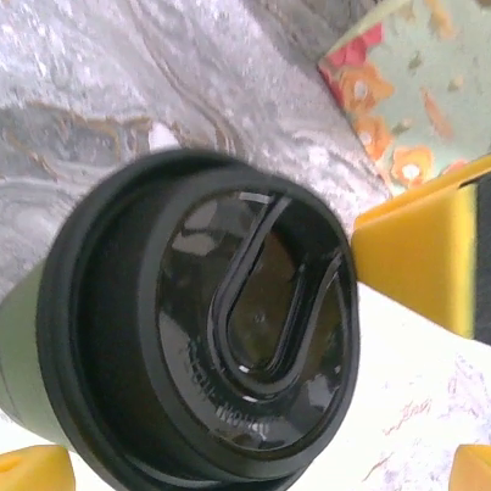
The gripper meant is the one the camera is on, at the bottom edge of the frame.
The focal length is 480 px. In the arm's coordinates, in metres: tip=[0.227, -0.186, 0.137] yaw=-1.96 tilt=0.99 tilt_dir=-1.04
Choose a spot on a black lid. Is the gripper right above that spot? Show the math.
Black lid: pixel (215, 336)
Going straight down, the gripper lands at: (244, 470)
Gap right in the picture ≈ -0.007 m
Gap up in the picture ≈ 0.026 m
Picture right, in the arm's axes = (cos(yaw), sin(yaw)) = (cos(-1.96), sin(-1.96)) = (-0.379, -0.925)
Picture up, in the arm's axes = (-sin(yaw), cos(yaw)) = (0.925, -0.379)
Move = gap right × picture right + gap up × picture up = -0.007 × (-0.379, -0.925) + 0.026 × (0.925, -0.379) = (0.027, -0.003) m
Goal = tip + move = (0.227, -0.186) + (0.027, -0.003) = (0.254, -0.189) m
Distance to move = √(0.027² + (-0.003)²) = 0.027 m
Lined up (within 0.02 m)? 0.027 ≥ 0.02, so no
